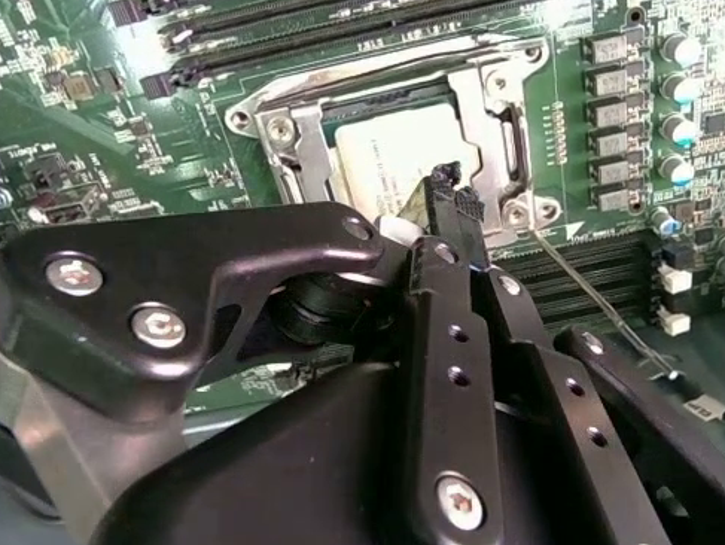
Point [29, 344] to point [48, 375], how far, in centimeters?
A string stretched from point [29, 344] to point [48, 375] would measure 0.4cm.
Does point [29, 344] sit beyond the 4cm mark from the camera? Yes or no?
yes
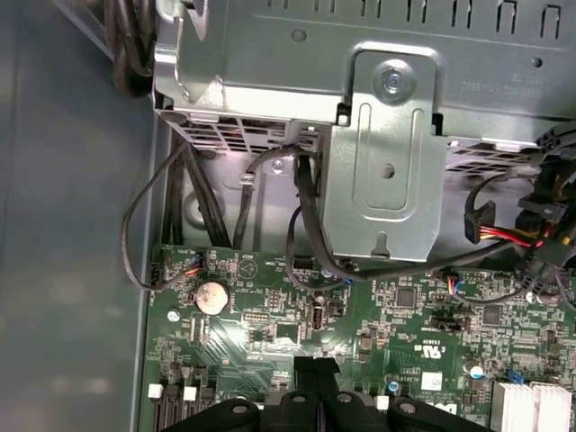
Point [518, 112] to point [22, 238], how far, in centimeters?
A string stretched from point [518, 112] to point [22, 238] would measure 19.0cm.
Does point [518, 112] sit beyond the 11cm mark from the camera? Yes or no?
yes
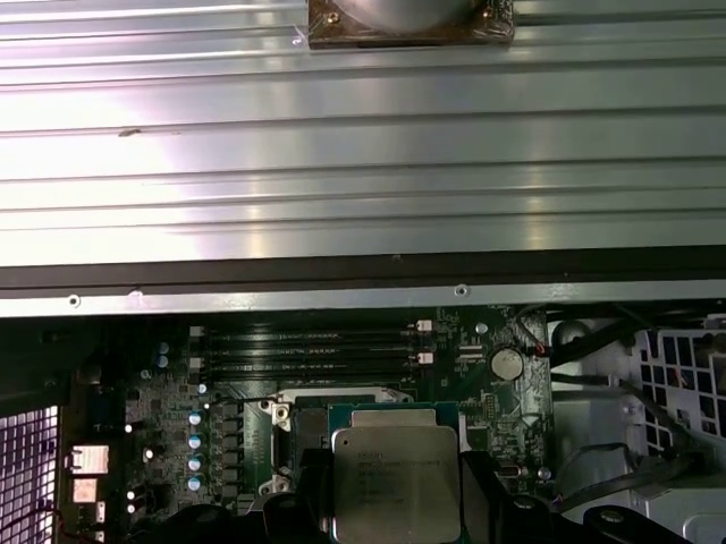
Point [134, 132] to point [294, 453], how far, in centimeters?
A string stretched from point [134, 132] to point [294, 453] would measure 26.8cm.
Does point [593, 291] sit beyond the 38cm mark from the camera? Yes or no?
no
